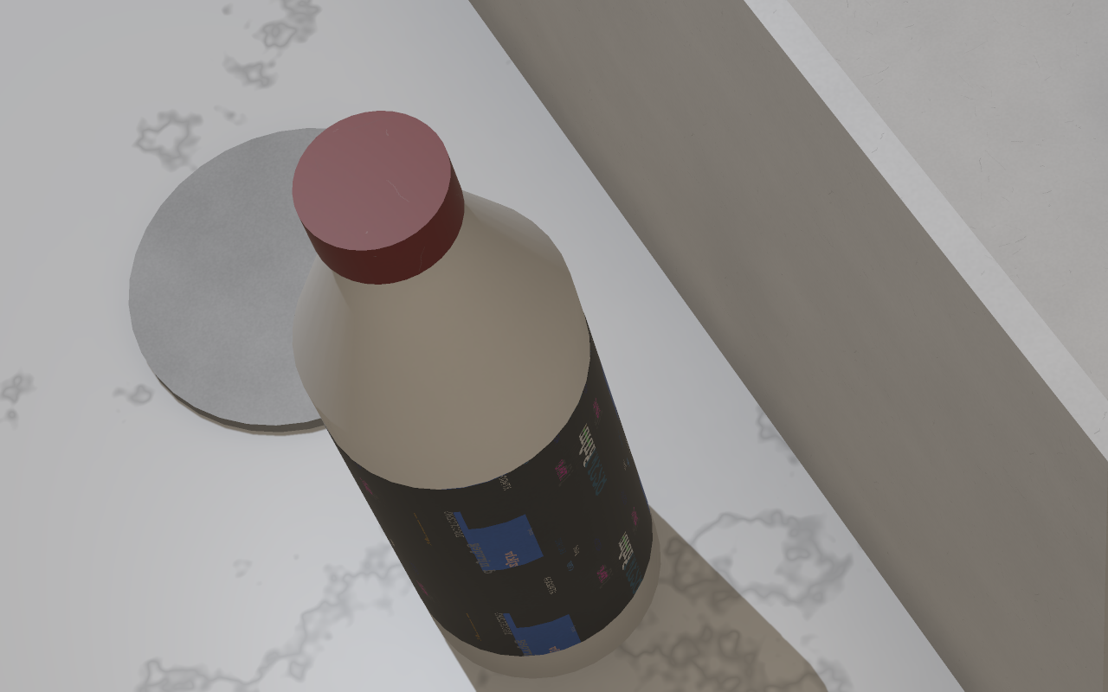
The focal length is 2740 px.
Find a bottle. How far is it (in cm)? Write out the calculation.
Position in the image: (469, 402)
Edge pixels: (343, 458), (588, 326)
Apparent size = sqrt((588 - 343)**2 + (458 - 326)**2) = 278 px
Real size ~ 5.7 cm
Distance from the camera = focal length * real size / apparent size = 2740 * 5.7 / 278 = 56.2 cm
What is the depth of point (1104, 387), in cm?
66.0
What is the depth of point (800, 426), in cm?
64.1
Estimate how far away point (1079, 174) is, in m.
0.688
